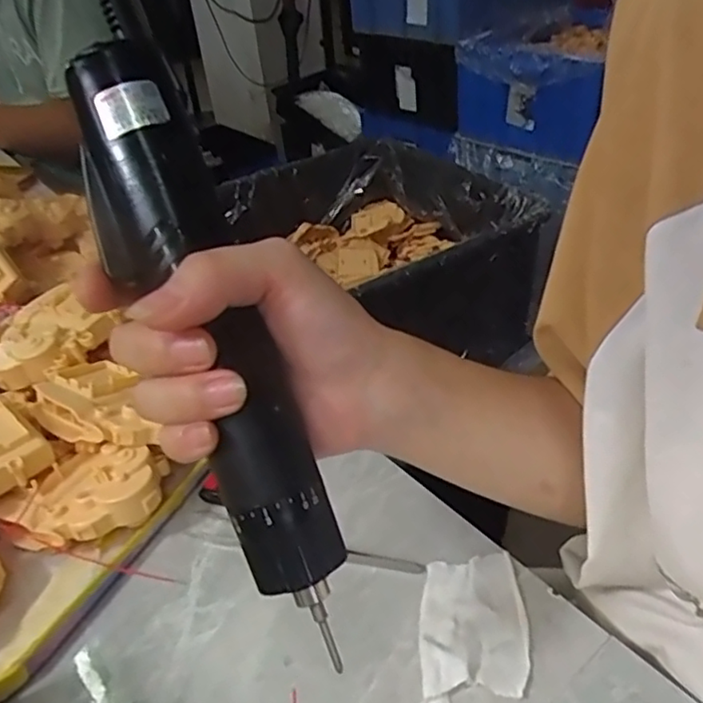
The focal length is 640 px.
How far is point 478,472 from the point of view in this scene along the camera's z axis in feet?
0.90

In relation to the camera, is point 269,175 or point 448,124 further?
point 448,124

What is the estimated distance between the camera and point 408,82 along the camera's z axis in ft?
5.98

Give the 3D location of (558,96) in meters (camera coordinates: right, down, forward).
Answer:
(0.471, -0.580, 1.438)

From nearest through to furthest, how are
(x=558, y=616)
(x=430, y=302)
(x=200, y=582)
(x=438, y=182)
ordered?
(x=558, y=616)
(x=200, y=582)
(x=430, y=302)
(x=438, y=182)

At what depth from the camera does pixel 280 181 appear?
3.335 ft

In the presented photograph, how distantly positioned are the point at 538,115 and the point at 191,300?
59.16 inches

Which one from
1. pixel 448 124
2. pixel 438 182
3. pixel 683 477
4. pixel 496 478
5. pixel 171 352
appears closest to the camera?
pixel 171 352

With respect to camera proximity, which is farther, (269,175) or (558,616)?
(269,175)

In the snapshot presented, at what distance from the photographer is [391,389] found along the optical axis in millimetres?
238

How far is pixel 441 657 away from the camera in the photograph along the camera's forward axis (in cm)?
29.1

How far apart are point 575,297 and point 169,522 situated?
0.26 metres

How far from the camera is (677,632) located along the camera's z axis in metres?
0.30

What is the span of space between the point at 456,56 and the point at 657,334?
1549mm

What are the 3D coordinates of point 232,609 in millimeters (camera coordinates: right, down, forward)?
(-61, 132, 328)

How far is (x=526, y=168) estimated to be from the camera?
1.53 m

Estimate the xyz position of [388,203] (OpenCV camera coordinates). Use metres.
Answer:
(0.063, -0.252, 1.077)

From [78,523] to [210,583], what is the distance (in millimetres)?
76

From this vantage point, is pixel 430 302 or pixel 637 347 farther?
pixel 430 302

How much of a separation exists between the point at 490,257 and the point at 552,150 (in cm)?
86.6

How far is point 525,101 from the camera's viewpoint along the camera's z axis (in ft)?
4.96

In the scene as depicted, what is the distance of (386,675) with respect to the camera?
0.969ft

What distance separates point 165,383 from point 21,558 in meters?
0.21
